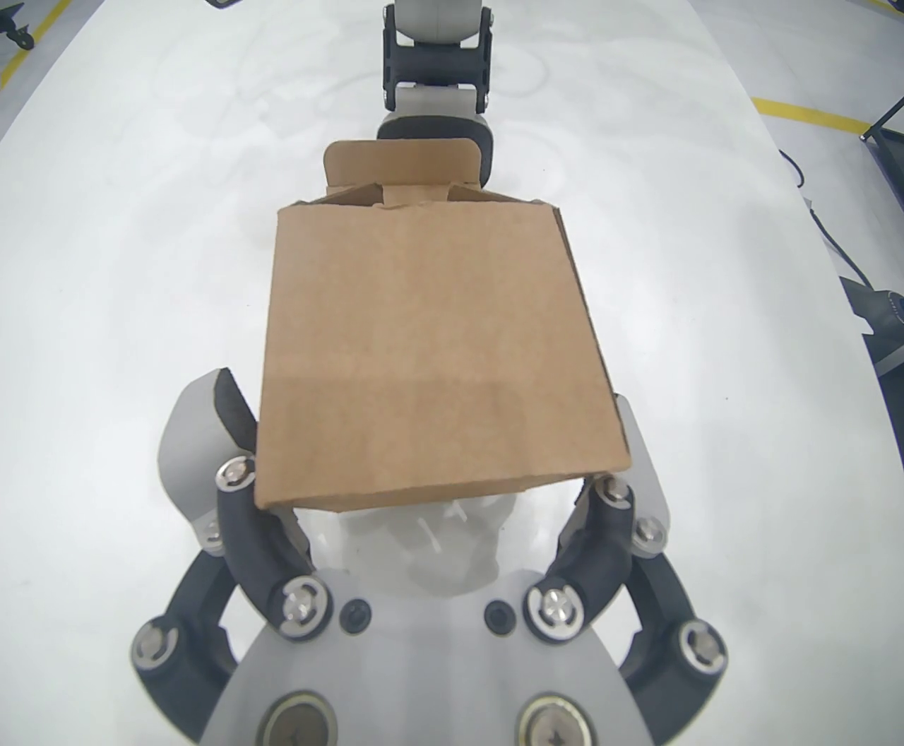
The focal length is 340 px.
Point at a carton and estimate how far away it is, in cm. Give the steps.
Location: (424, 338)
Edge pixels: (267, 334), (584, 301)
Size in the image = √((584 - 267)² + (334 - 301)²) = 319 px
Real size ≈ 8.2 cm
Depth = focal length · real size / size in the image = 340 · 8.2 / 319 = 8.7 cm
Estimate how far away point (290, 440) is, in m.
0.071
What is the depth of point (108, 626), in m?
0.123
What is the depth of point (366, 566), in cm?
13.8
